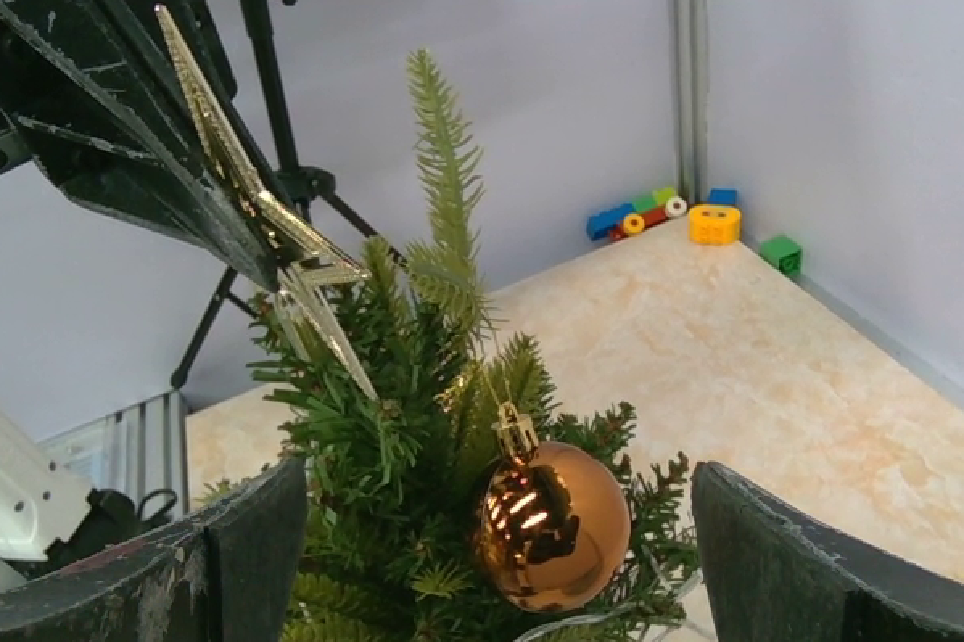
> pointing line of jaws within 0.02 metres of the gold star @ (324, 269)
no
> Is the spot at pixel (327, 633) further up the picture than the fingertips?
no
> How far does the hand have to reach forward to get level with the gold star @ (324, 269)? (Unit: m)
~0.046 metres
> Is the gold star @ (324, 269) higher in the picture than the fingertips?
yes
